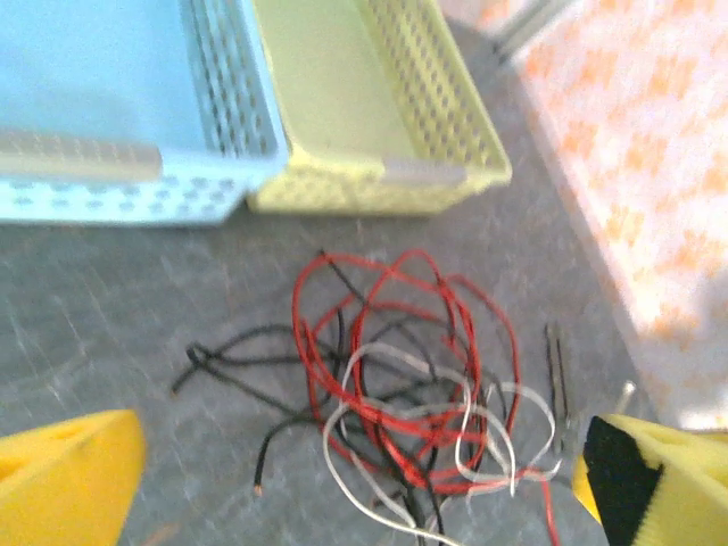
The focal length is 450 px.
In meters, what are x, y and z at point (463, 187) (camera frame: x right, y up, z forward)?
(0.084, 0.069, 0.358)

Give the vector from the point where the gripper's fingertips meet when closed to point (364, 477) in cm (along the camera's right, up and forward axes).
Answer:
(0.3, -9.2, 18.4)

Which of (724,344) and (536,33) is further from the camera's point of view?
(536,33)

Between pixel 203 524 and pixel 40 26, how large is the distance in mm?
303

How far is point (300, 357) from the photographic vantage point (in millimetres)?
282

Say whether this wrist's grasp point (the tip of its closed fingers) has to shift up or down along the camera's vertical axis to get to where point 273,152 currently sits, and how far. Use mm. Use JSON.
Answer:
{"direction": "up", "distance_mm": 98}

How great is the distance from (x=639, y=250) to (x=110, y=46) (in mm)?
619

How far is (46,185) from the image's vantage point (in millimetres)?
197

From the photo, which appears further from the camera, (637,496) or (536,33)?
(536,33)

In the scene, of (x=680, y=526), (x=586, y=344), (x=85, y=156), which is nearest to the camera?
(x=680, y=526)

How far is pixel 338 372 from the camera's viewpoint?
0.29 metres

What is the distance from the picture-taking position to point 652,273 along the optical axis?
1.880 ft

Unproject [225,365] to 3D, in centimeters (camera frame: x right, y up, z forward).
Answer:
(-7.6, -5.3, 25.7)

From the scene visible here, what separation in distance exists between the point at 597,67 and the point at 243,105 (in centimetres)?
56.5

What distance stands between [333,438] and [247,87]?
0.708 ft

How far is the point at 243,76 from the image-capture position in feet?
0.85

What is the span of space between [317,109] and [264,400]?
0.25 m

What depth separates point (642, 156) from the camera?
0.57 m

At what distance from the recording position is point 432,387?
339mm

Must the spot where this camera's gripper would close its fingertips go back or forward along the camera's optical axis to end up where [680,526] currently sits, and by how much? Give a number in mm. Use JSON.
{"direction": "back", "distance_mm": 27}

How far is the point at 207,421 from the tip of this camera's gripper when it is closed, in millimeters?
174

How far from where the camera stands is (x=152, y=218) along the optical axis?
0.26 meters

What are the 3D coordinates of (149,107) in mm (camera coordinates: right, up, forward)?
(-137, 109, 291)

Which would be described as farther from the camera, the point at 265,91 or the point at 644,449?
the point at 265,91

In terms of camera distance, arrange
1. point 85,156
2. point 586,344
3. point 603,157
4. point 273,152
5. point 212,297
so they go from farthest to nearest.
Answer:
point 603,157, point 586,344, point 212,297, point 273,152, point 85,156

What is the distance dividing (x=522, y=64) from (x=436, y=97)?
1.247 ft

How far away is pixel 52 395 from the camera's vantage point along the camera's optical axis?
0.21m
